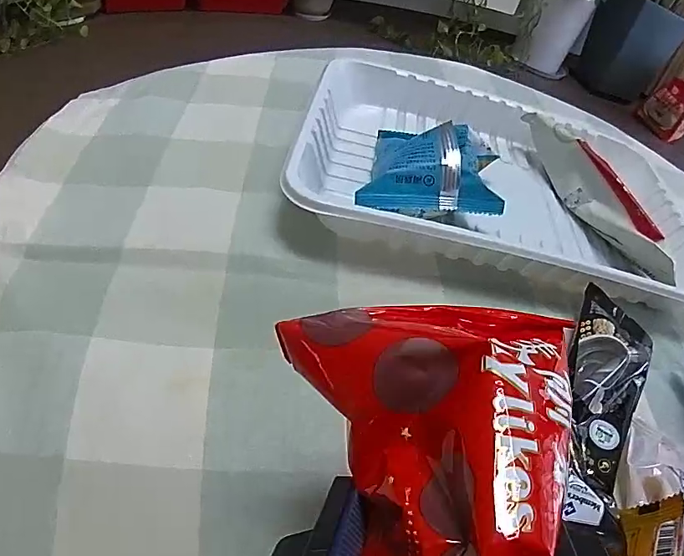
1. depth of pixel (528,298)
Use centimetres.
Approximately 28.2 centimetres
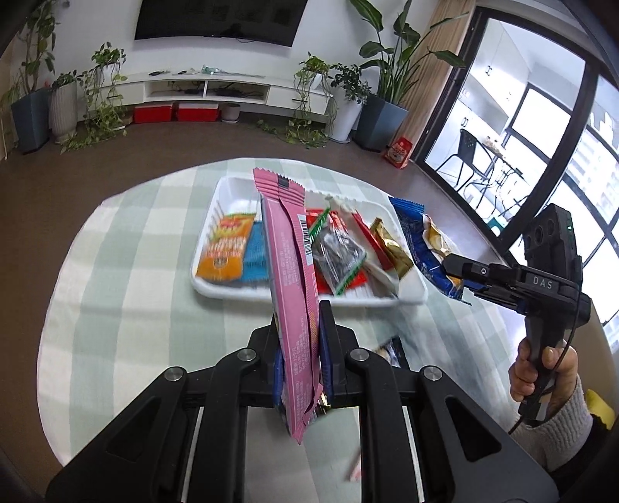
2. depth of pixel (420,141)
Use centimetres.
Approximately 249.6 centimetres
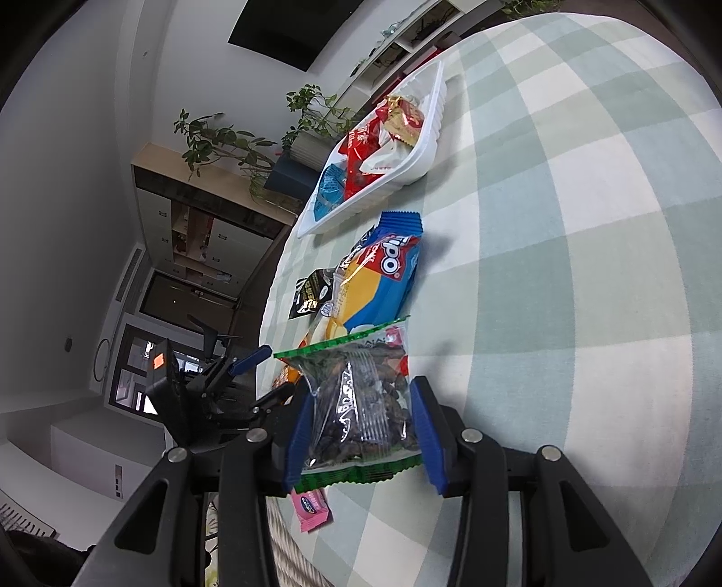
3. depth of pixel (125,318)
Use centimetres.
Approximately 362.1 centimetres
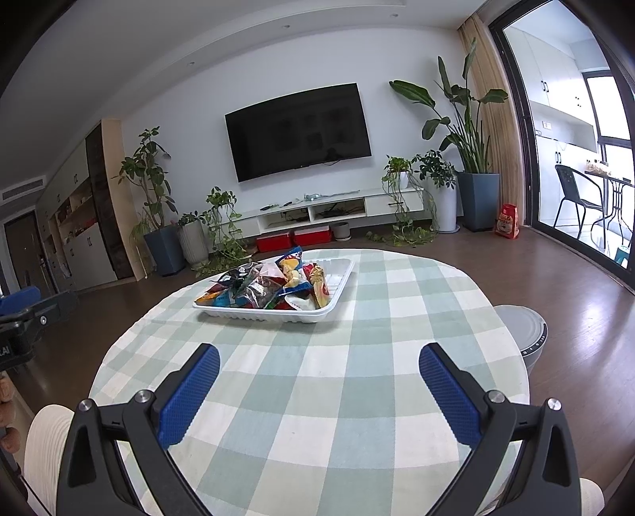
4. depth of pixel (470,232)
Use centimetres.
Approximately 212.3 centimetres
